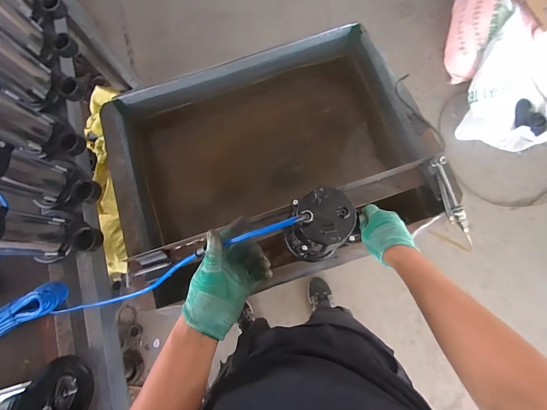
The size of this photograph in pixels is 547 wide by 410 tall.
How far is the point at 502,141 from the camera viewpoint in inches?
54.89

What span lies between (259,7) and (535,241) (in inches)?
76.34

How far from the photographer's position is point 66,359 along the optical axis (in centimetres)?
58.2

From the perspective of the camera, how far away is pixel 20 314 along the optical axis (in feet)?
1.892

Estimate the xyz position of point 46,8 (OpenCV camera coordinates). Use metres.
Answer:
(-0.600, -0.520, 0.731)

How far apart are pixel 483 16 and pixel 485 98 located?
1.260 ft

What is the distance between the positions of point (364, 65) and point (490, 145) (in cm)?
103.0

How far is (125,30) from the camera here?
1486mm

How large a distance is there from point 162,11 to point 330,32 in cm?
131.4

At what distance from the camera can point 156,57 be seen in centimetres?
155.8

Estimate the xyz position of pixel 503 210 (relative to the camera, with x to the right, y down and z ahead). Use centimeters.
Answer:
(111.2, 2.6, 135.5)

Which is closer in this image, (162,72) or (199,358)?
(199,358)

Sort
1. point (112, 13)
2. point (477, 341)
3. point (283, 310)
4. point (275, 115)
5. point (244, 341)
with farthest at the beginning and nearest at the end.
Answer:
1. point (112, 13)
2. point (283, 310)
3. point (275, 115)
4. point (244, 341)
5. point (477, 341)

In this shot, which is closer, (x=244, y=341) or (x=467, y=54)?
(x=244, y=341)

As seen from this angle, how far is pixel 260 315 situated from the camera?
51.46 inches

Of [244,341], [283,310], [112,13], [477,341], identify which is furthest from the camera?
[112,13]

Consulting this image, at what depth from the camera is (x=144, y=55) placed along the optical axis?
59.75 inches

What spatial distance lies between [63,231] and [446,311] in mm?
743

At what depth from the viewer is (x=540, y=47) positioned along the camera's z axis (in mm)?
1317

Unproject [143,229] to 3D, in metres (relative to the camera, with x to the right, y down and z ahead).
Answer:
(-0.309, 0.059, 0.663)

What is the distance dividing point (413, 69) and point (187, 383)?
5.897ft

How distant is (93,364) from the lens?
1.923 feet

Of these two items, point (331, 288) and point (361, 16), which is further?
point (361, 16)
